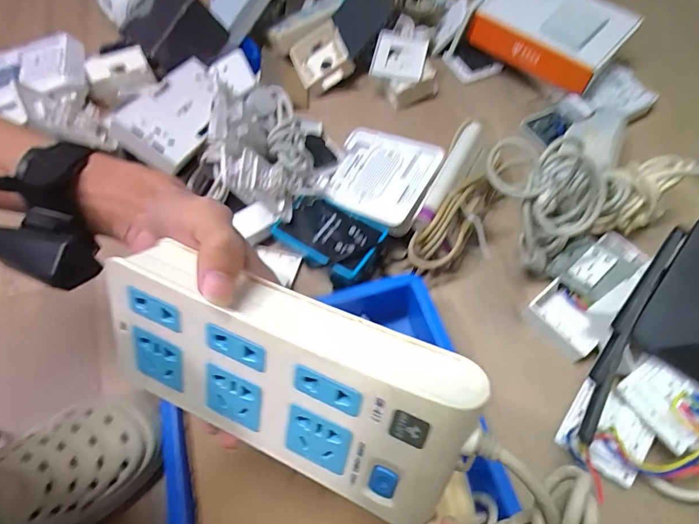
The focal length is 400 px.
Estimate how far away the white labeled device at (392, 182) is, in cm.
55.8
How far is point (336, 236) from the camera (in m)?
0.51
